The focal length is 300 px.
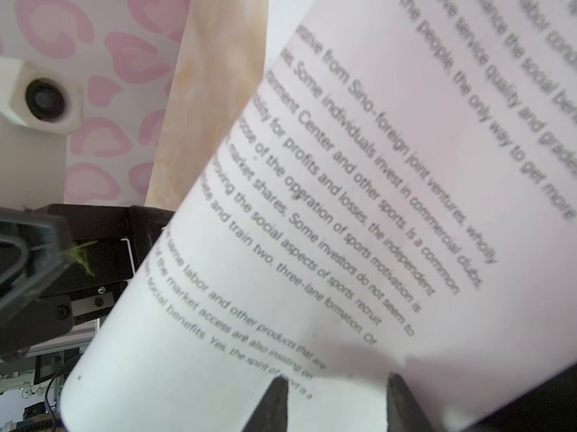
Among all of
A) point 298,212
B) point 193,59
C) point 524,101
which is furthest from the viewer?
point 193,59

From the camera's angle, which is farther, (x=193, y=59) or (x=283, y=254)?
(x=193, y=59)

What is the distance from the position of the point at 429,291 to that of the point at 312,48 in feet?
0.219

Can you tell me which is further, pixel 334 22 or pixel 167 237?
pixel 167 237

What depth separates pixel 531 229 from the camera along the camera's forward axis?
59mm

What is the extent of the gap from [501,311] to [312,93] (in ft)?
0.224

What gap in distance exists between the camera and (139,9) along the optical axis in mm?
350

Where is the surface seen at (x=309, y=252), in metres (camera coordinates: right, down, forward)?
(0.007, 0.010, 0.086)

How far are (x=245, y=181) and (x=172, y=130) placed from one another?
26.5 centimetres

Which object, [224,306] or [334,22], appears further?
[224,306]

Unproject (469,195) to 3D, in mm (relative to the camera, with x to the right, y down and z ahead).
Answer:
(46, -5, 68)

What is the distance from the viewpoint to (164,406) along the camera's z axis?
11.1cm

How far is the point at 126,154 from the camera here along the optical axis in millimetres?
454

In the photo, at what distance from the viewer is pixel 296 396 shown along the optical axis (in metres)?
0.102

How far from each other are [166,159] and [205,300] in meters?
0.265

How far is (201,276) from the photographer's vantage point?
0.308 ft

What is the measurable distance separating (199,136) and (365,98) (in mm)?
204

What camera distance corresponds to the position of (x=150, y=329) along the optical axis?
0.335 feet

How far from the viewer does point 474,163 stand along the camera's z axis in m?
0.067

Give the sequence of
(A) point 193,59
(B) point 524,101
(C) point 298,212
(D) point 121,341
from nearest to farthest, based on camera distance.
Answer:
(B) point 524,101, (C) point 298,212, (D) point 121,341, (A) point 193,59

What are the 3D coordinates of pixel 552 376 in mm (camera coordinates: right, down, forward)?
(59, 34, 57)

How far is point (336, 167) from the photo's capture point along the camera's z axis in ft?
0.249

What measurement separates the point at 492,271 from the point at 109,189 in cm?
51.8
